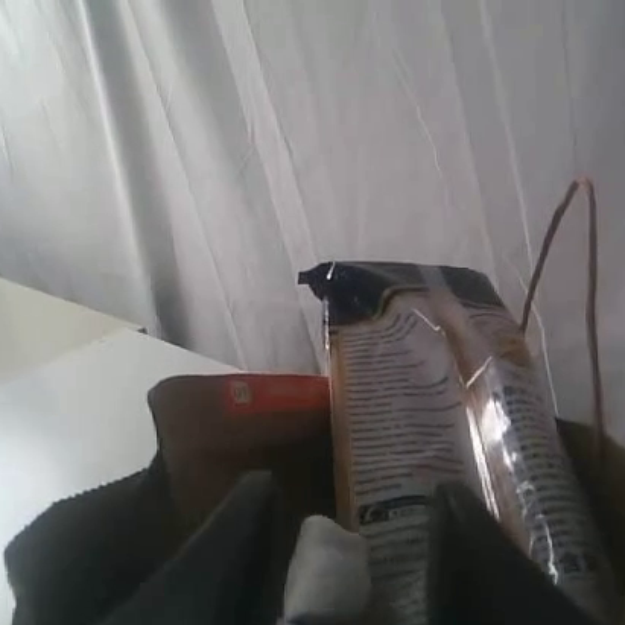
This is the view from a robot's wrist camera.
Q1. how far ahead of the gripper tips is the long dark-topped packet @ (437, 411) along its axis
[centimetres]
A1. Approx. 13.5 centimetres

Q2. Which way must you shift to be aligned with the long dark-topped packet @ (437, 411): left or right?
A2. Right

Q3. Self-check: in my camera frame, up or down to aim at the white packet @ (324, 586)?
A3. Down

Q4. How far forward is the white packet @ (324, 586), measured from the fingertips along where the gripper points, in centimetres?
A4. Approx. 5.4 centimetres

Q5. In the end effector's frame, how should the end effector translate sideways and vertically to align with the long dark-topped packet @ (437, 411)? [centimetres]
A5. Right 3.0 centimetres, then down 4.5 centimetres

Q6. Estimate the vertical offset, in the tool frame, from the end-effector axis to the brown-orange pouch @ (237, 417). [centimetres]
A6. Down 4.4 centimetres

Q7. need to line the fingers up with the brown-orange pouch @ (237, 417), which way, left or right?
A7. Left

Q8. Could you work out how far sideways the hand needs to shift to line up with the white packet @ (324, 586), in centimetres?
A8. Left 0.7 centimetres

